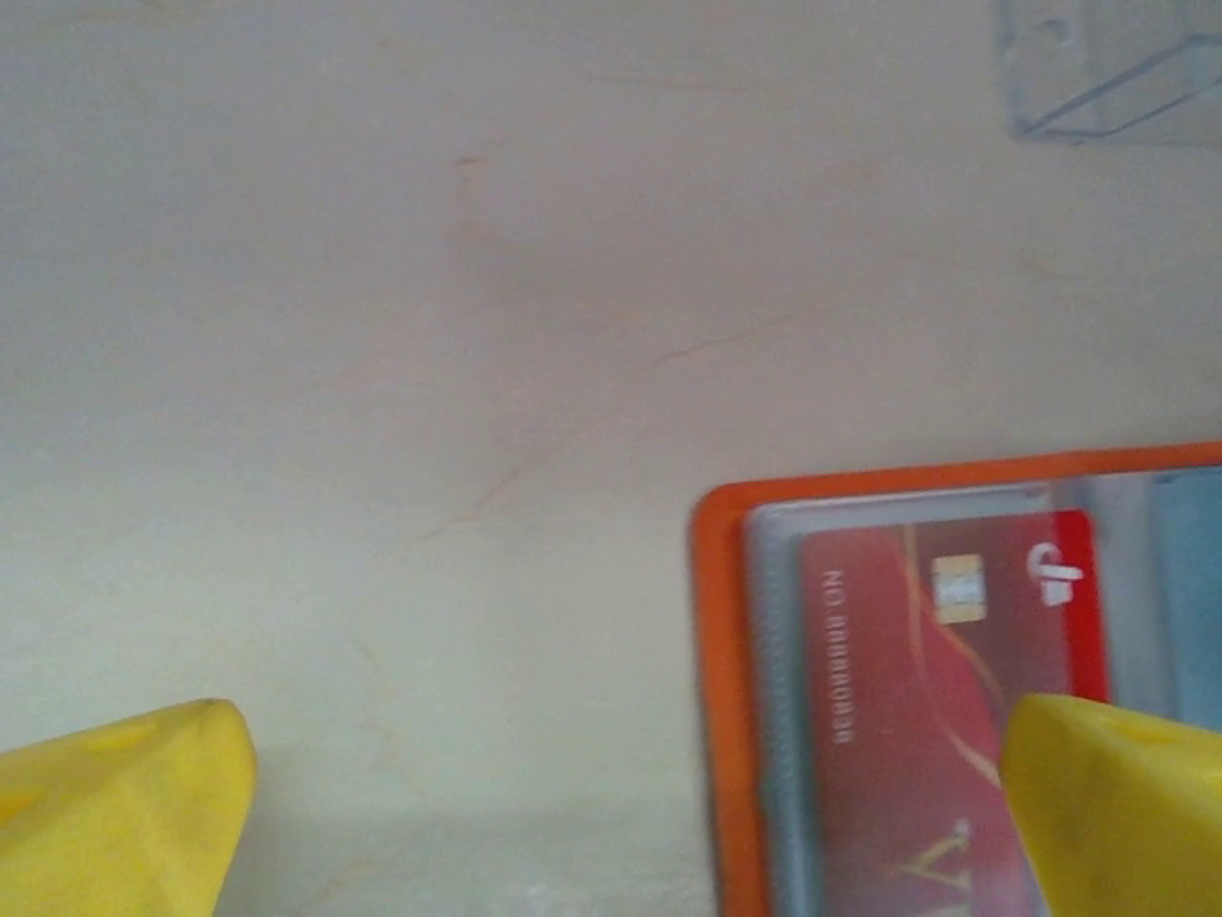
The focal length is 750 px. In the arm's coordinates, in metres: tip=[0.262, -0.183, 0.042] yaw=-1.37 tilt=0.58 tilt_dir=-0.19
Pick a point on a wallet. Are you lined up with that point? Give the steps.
Wallet: at (711, 669)
Where the gripper would land: (582, 690)
Gap right in the image ≈ 0.021 m
Gap up in the image ≈ 0.002 m
Image right, in the arm's axes = (cos(yaw), sin(yaw)) = (cos(-1.37), sin(-1.37)) = (0.199, -0.980)
Image up, in the arm's axes = (-sin(yaw), cos(yaw)) = (0.980, 0.199)
Move = gap right · image right + gap up · image up = 0.021 · (0.199, -0.980) + 0.002 · (0.980, 0.199) = (0.006, -0.020) m
Target = tip + move = (0.262, -0.183) + (0.006, -0.020) = (0.268, -0.203) m
Distance to move = √(0.006² + (-0.020)²) = 0.021 m
Lined up (within 0.02 m)? 0.021 ≥ 0.02, so no
